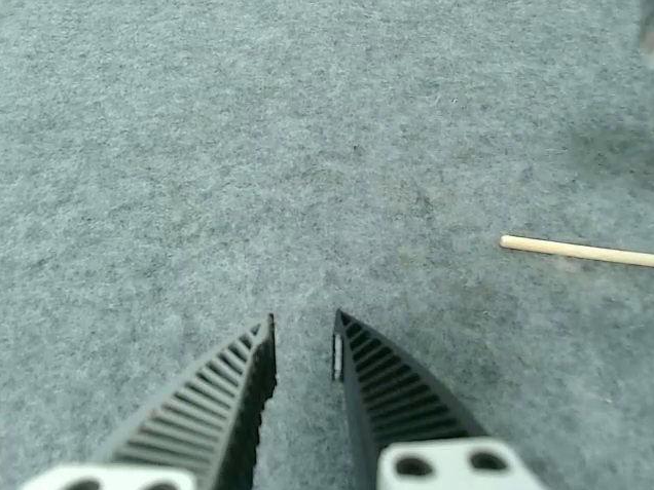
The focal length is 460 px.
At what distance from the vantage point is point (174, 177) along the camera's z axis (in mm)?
242

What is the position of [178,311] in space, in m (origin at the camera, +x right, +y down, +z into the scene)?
(-0.066, 0.030, 0.207)

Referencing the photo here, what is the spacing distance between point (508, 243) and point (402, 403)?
0.155m

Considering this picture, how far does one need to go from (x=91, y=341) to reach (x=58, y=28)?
0.220 meters

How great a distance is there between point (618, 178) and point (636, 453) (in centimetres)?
14.7

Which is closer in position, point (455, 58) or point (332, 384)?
point (332, 384)

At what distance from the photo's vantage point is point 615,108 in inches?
11.43

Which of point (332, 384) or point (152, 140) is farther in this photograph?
point (152, 140)

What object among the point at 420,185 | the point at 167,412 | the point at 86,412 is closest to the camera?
the point at 167,412

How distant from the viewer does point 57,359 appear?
7.68 inches

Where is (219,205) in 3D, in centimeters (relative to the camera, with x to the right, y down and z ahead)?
(-5.3, -1.9, 23.1)

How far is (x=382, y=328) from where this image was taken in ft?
0.667

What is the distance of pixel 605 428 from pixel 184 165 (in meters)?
0.225

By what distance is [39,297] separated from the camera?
0.209 m

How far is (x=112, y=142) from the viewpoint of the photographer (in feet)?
0.836

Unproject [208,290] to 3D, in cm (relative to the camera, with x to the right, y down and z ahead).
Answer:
(-5.4, 2.1, 21.1)

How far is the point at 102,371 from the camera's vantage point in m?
0.193

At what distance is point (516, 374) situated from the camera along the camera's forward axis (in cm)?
19.2

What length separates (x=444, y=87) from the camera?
0.290 m

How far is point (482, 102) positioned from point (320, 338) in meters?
0.185

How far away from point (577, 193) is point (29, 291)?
0.275 m

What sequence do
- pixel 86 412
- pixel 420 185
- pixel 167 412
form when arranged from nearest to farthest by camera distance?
pixel 167 412
pixel 86 412
pixel 420 185

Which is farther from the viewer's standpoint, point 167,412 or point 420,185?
point 420,185
